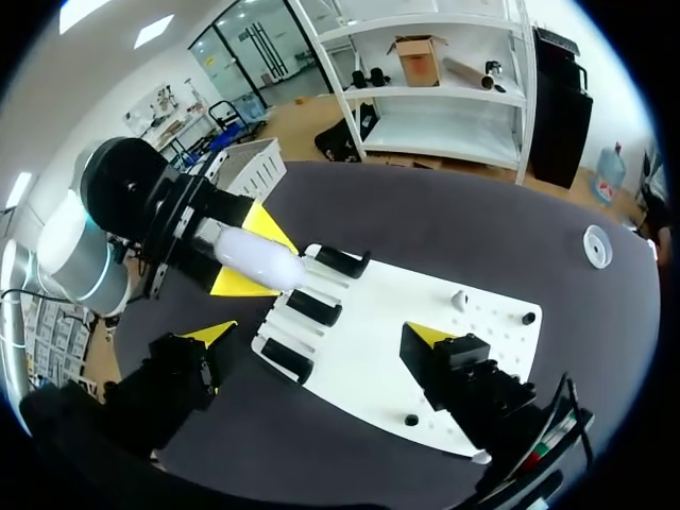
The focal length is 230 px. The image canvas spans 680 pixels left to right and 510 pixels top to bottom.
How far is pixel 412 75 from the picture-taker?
2.743ft

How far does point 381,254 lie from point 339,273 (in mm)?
55

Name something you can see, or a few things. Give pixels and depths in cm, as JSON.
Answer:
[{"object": "case", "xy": [256, 262], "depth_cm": 11.3}, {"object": "board", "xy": [393, 352], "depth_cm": 18.9}]

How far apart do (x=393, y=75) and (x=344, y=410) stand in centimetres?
158.9

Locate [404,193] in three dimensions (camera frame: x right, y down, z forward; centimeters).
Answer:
(11.0, -7.6, 29.9)

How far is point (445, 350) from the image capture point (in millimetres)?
66

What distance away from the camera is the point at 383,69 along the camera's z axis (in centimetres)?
118.5

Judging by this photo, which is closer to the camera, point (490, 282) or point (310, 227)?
point (490, 282)

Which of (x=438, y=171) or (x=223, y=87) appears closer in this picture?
(x=438, y=171)

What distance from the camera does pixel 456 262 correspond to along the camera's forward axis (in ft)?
0.715

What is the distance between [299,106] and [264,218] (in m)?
3.555

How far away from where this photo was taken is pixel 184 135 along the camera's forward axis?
3.042 meters

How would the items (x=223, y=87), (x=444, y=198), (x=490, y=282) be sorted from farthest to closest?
(x=223, y=87) → (x=444, y=198) → (x=490, y=282)

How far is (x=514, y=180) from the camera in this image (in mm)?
1014

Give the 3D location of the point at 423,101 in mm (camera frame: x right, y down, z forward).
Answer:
(762, -1155, 1376)

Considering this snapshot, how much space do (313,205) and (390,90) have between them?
42.81 inches

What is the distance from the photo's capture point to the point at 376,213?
29.8 cm

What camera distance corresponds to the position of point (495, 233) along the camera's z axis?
214 millimetres
